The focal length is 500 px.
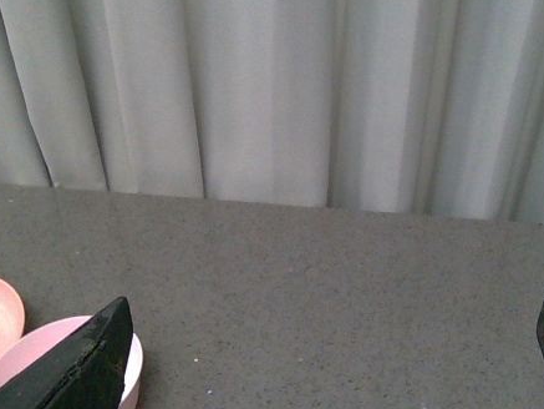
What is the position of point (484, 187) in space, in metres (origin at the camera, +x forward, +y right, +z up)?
(0.650, 0.283, 0.022)

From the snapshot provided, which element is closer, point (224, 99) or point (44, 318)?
point (44, 318)

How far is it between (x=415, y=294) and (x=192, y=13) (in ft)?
1.330

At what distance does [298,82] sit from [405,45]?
0.131 metres

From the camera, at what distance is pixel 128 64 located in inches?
23.40

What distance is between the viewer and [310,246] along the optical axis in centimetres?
59.9

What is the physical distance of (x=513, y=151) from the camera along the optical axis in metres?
0.629

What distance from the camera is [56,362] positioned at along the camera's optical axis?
7.9 cm

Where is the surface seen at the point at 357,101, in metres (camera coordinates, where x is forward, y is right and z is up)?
(0.624, 0.109, 0.130)

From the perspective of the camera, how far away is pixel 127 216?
0.664m

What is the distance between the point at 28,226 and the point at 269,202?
318mm

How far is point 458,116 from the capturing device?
2.074 ft

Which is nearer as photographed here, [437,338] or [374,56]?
[437,338]

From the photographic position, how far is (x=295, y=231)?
624 mm

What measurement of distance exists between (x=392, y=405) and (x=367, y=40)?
39.7 centimetres

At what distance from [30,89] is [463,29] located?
536mm

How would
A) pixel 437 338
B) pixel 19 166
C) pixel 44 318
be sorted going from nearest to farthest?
pixel 437 338 → pixel 44 318 → pixel 19 166

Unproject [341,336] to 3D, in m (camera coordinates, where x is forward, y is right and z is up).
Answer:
(0.478, 0.067, -0.127)

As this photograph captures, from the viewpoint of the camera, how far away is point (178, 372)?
44.6 centimetres

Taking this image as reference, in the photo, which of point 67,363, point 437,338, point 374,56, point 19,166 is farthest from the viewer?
point 19,166

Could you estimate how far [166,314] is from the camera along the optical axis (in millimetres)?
508

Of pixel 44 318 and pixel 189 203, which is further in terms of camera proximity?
pixel 189 203

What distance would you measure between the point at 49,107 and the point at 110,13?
0.156 metres
